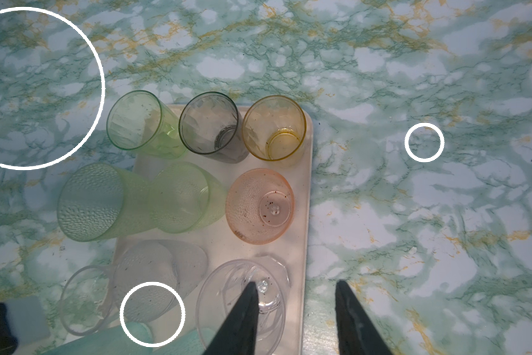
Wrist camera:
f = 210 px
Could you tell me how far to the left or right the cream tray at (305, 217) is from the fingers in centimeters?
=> 1.6 centimeters right
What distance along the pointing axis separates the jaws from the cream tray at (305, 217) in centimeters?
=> about 16.8 centimeters
